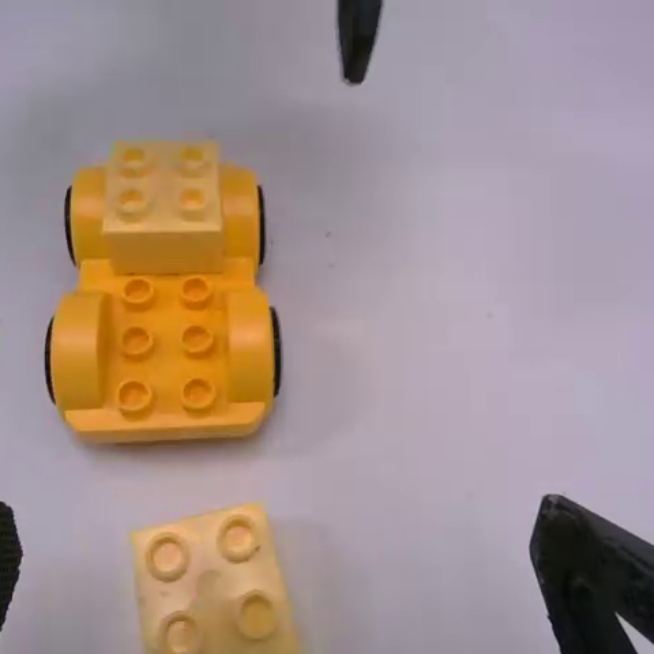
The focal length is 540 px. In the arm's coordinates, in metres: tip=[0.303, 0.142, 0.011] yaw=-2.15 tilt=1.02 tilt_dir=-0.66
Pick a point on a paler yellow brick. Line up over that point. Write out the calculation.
Paler yellow brick: at (162, 207)
Spot straight below the gripper: (259, 559)
Error right in the picture ≈ -0.029 m
Error up in the picture ≈ 0.086 m
Picture right, in the arm's axes = (cos(yaw), sin(yaw)) = (cos(-2.15), sin(-2.15)) = (-0.547, -0.837)
Picture up, in the arm's axes = (-sin(yaw), cos(yaw)) = (0.837, -0.547)
Move = error right × picture right + error up × picture up = -0.029 × (-0.547, -0.837) + 0.086 × (0.837, -0.547) = (0.088, -0.023) m
Target = tip + move = (0.303, 0.142) + (0.088, -0.023) = (0.391, 0.119) m
Distance to move = √(0.088² + (-0.023)²) = 0.091 m
Lined up already (within 0.02 m)? 0.091 ≥ 0.02, so no
